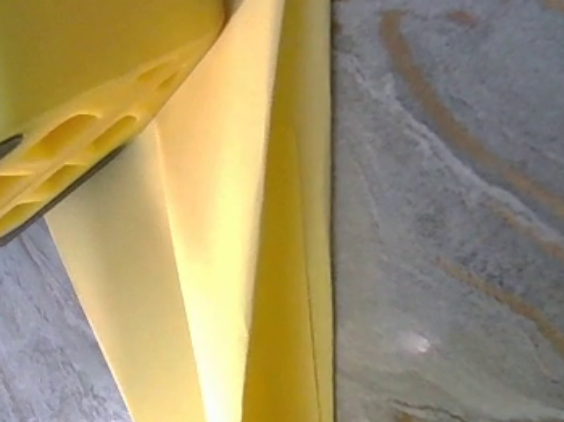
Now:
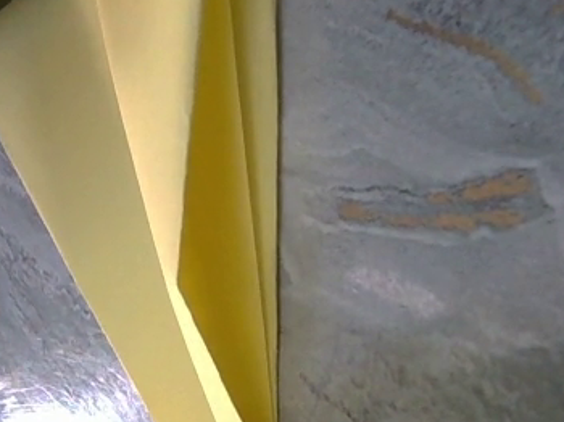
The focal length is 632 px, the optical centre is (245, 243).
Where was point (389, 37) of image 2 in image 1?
[437, 281]
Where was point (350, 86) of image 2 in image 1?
[403, 314]
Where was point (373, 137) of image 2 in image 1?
[425, 363]
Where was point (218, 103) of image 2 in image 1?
[281, 308]
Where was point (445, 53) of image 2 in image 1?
[490, 306]
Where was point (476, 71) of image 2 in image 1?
[518, 327]
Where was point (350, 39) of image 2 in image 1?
[402, 274]
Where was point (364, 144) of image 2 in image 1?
[417, 367]
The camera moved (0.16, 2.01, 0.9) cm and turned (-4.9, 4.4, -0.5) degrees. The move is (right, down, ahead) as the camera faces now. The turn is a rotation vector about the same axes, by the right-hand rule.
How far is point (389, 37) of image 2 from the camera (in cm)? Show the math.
Match in image 1: (437, 281)
Lens distortion: small
Corrected for the turn = (437, 281) rotated by (4.9, -4.4, 0.5) degrees = (385, 228)
Parallax in y = 228 - 37 = 191 px
Pixels from centre = 228 - 243 = -15 px
Depth = (focal length × move down - pixels from centre × move ahead) / parallax = (632 × 2.01 - (-15) × 0.9) / 191 = (1270.32 - (-13.5)) / 191 = 1283.82 / 191 = 6.7 cm
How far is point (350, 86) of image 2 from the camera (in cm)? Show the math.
Match in image 1: (403, 314)
Lens distortion: small
Corrected for the turn = (403, 314) rotated by (4.9, -4.4, 0.5) degrees = (351, 260)
Parallax in y = 260 - 86 = 174 px
Pixels from centre = 260 - 243 = 17 px
Depth = (focal length × move down - pixels from centre × move ahead) / parallax = (632 × 2.01 - 17 × 0.9) / 174 = (1270.32 - 15.3) / 174 = 1255.02 / 174 = 7.2 cm
